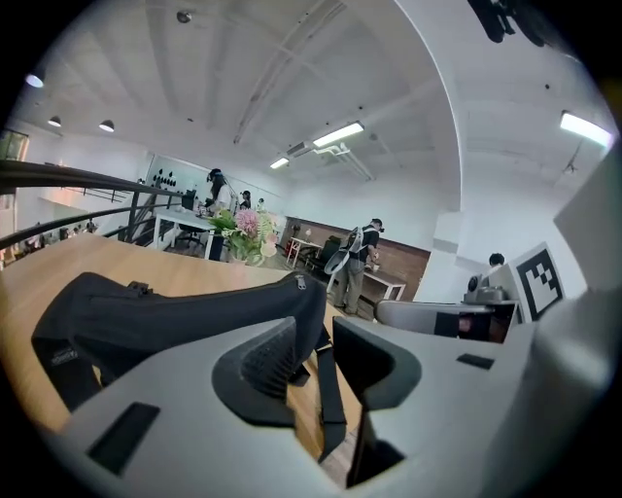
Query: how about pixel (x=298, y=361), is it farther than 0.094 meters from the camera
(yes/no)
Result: yes
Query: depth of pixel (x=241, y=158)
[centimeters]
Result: Roughly 467.7 centimeters.
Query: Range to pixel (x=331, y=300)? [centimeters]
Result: 262.0 centimeters from the camera.
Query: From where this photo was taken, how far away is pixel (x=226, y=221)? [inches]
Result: Estimated at 15.0 inches.
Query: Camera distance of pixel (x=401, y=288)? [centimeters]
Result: Estimated at 238.3 centimeters.
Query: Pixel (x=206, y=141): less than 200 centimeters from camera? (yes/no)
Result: no
